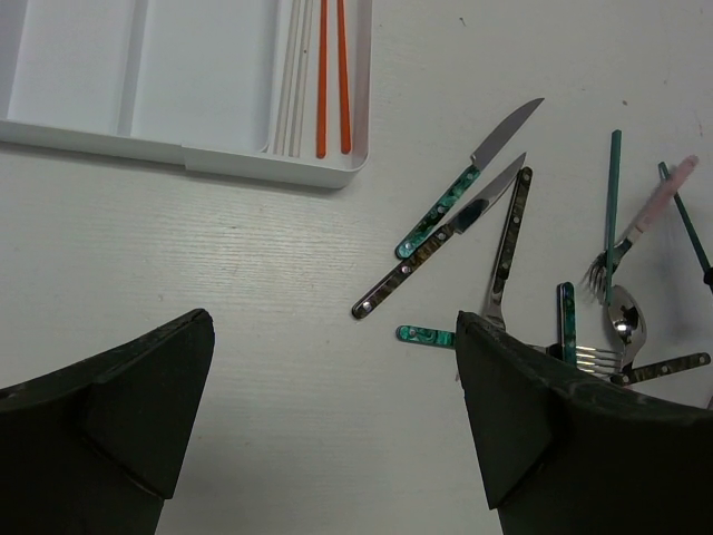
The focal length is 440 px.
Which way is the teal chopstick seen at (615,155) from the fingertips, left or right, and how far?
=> Right 28.3 cm
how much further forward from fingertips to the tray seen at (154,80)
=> About 24.3 cm
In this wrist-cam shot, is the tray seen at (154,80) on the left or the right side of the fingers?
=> Left
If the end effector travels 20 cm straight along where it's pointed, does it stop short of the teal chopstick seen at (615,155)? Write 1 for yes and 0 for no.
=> 1
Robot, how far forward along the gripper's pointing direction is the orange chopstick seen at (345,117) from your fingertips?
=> About 25.8 cm
